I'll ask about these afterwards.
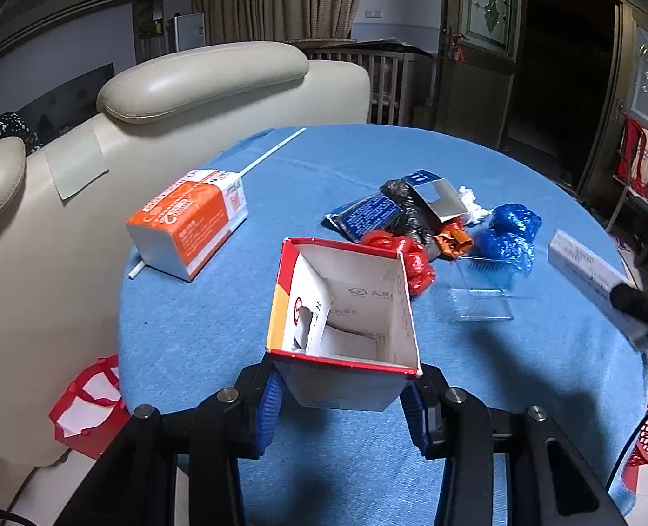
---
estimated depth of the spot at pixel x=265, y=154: 22 inches
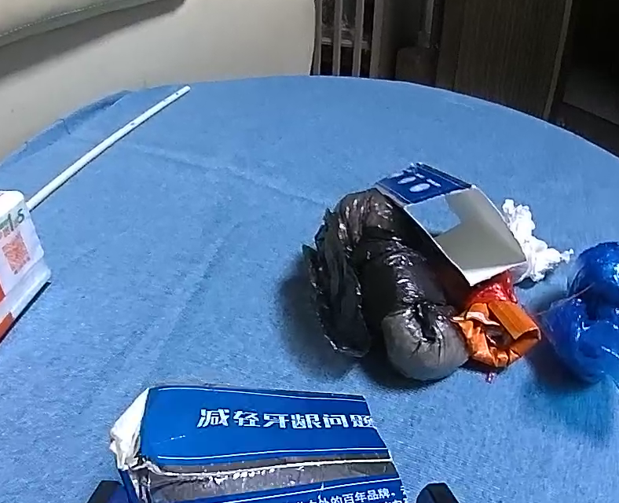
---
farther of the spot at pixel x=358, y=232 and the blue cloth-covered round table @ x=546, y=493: the spot at pixel x=358, y=232
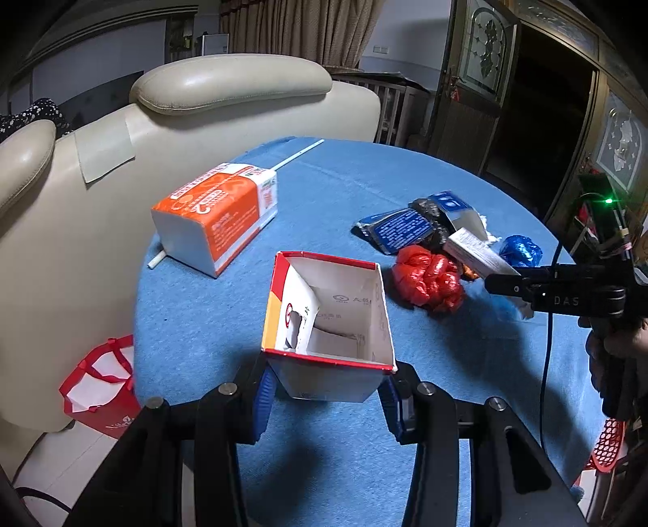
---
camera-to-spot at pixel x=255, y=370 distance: 4 inches
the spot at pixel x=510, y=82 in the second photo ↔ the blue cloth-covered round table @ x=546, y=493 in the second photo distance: 85 inches
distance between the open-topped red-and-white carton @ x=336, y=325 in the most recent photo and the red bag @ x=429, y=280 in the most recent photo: 5 inches
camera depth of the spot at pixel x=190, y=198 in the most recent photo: 8 inches
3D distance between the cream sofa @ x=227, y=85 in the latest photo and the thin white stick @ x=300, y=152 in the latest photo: 9 inches
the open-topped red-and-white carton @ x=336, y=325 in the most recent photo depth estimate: 5 inches
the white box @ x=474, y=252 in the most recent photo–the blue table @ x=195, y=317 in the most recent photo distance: 11 inches
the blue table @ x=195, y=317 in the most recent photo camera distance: 8 inches
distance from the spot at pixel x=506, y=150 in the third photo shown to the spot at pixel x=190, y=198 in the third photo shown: 162 inches
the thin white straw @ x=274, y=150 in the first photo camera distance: 22 inches
